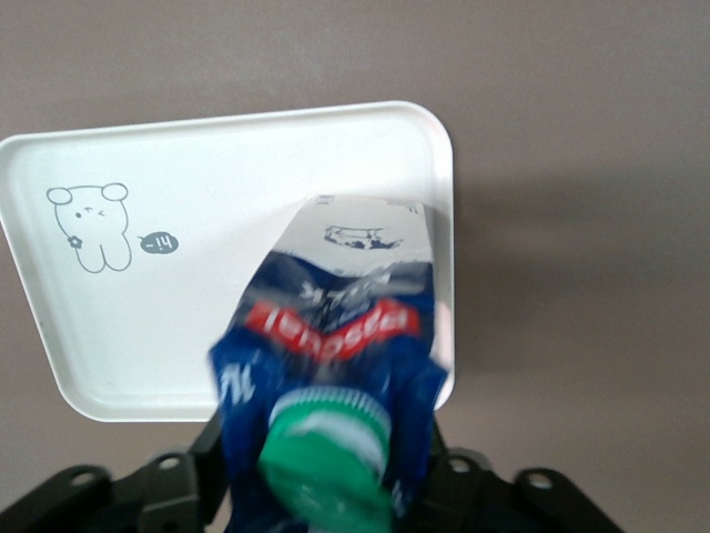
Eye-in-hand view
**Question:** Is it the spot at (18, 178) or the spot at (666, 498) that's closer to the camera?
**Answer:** the spot at (18, 178)

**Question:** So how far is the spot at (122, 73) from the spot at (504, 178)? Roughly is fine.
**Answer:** roughly 0.25 m

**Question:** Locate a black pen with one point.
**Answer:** not in this picture

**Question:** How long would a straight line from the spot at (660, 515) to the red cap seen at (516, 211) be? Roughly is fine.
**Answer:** can't see any red cap

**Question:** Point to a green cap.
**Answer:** (327, 444)

